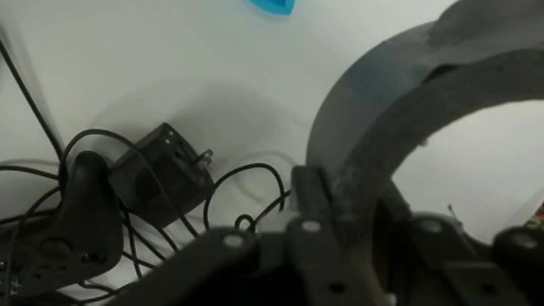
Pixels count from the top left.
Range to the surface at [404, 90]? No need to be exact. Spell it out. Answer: thirteen centimetres
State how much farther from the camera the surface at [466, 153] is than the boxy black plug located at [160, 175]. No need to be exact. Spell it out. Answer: ten centimetres
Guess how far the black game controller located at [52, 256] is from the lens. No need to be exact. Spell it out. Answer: forty-two centimetres
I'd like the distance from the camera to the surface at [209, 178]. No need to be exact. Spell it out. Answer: forty-two centimetres
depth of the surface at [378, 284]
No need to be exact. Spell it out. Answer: fifteen centimetres
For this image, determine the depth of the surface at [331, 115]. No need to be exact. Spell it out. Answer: sixteen centimetres
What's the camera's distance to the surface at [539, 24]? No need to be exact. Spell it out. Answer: thirteen centimetres
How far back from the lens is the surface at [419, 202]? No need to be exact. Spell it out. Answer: fifty-one centimetres
